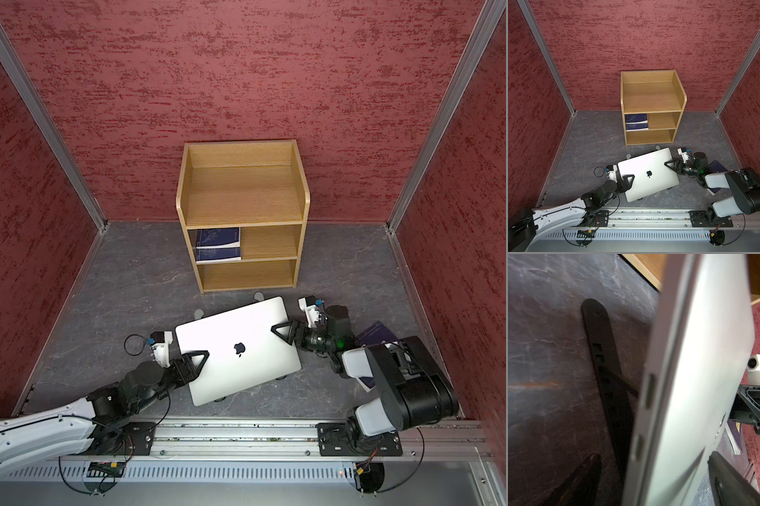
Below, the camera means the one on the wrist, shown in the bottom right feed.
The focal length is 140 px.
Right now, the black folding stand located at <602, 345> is 4.3 in from the gripper tips.
